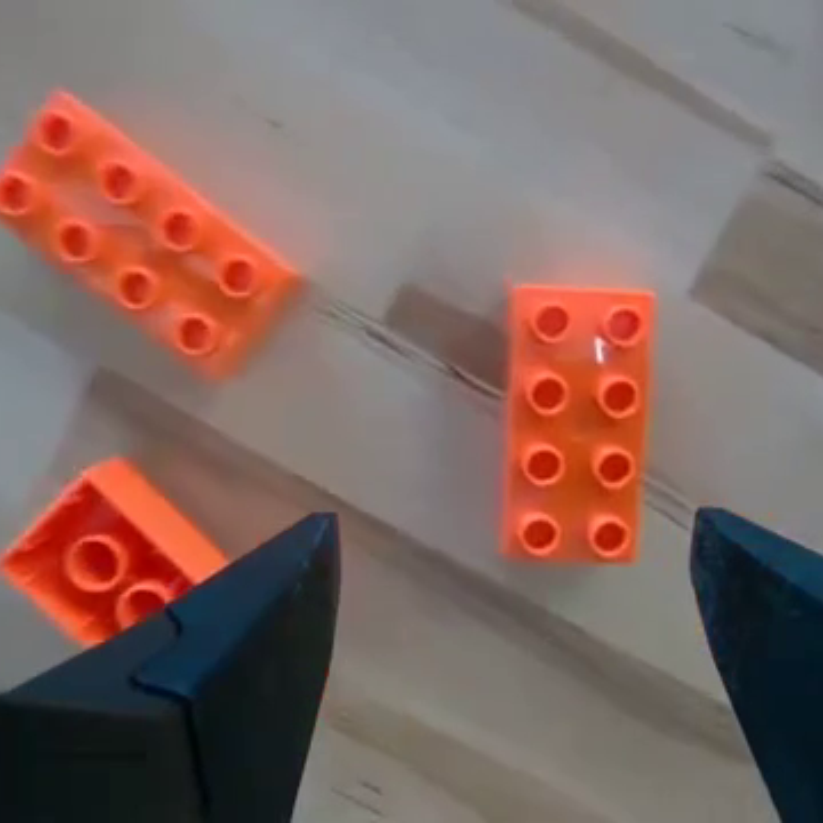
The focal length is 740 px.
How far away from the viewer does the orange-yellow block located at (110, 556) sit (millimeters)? approximately 170 mm
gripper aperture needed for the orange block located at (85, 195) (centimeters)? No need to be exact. approximately 3 cm
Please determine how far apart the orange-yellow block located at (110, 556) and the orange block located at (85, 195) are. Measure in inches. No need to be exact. approximately 3 in
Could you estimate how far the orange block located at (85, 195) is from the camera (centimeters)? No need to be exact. approximately 16 cm
